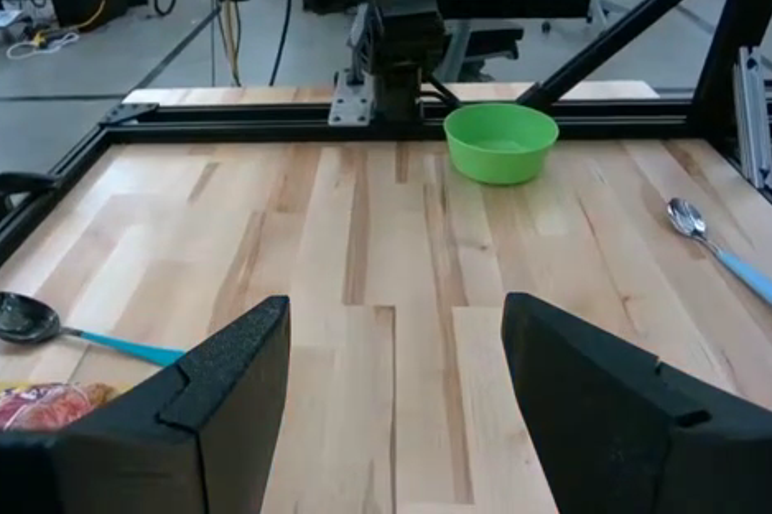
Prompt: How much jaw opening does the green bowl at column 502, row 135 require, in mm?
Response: 111 millimeters.

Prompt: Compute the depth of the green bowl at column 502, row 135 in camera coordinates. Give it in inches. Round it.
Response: 24 inches.

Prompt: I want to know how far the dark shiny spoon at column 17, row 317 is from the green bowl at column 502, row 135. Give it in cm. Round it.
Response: 51 centimeters.

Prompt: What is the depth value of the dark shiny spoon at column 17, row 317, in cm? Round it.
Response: 40 centimeters.

